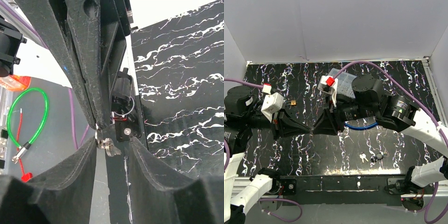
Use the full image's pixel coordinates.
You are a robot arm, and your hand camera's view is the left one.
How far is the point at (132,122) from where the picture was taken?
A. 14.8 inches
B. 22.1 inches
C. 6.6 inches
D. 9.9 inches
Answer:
B. 22.1 inches
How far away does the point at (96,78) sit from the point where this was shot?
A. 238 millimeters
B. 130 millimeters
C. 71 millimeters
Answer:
B. 130 millimeters
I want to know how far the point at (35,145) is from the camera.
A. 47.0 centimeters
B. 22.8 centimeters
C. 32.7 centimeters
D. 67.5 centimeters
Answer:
D. 67.5 centimeters
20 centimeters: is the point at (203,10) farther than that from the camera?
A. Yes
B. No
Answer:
A. Yes
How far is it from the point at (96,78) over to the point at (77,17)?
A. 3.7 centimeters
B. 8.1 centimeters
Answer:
A. 3.7 centimeters
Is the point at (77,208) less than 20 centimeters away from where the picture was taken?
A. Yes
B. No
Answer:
A. Yes
